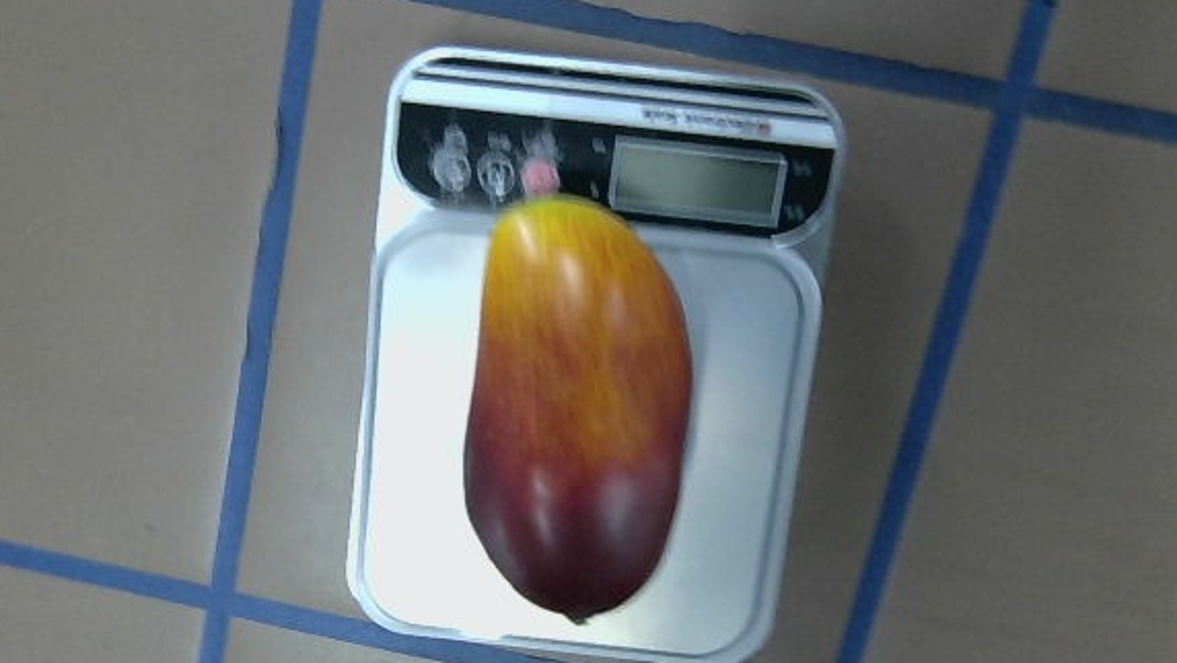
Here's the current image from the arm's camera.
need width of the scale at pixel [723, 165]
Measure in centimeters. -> ~14.1 cm.
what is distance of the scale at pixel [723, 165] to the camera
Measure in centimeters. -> ~30.6 cm.
